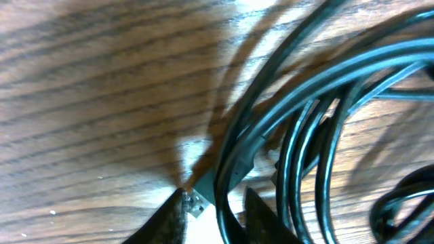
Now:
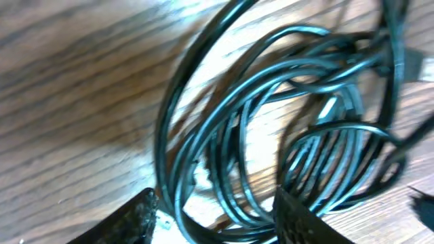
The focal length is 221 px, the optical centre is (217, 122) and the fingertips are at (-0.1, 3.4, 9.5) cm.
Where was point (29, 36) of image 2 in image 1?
out of view
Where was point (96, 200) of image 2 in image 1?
[139, 184]
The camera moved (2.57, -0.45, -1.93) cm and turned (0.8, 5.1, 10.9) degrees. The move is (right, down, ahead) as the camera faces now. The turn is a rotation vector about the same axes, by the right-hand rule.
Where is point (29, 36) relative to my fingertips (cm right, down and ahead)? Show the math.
Match in image 1: out of view, so can't triangulate
Depth by eye ~ 8.3 cm
Right of the camera = (x - centre x) * depth / focal length = (29 - 217) * 8.3 / 221 = -7.1 cm
Down from the camera = (y - centre y) * depth / focal length = (36 - 122) * 8.3 / 221 = -3.2 cm
From the fingertips = (right, down, depth) - fingertips = (-7.1, -3.2, 8.3) - (-0.1, 3.4, 9.5) = (-7.0, -6.6, -1.2) cm
If I closed now, would that point be between the fingertips? no
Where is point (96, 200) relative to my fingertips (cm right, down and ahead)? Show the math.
Match in image 1: (139, 184)
Lens distortion: small
Corrected for the turn = (139, 184) rotated by (-0.8, -5.1, -10.9) degrees = (130, 206)
Disparity in x = 130 - 96 = 34 px
Pixels from centre = 130 - 217 = -87 px
Depth = (focal length * move right - pixels from centre * move ahead) / disparity = (221 * 2.57 - (-87) * (-1.93)) / 34 = (567.97 - 167.91) / 34 = 400.06 / 34 = 11.8 cm
Right of the camera = (x - centre x) * depth / focal length = (96 - 217) * 11.8 / 221 = -6.5 cm
Down from the camera = (y - centre y) * depth / focal length = (200 - 122) * 11.8 / 221 = 4.2 cm
From the fingertips = (right, down, depth) - fingertips = (-6.5, 4.2, 11.8) - (-0.1, 3.4, 9.5) = (-6.4, 0.8, 2.3) cm
If I closed now, would that point be between the fingertips? no
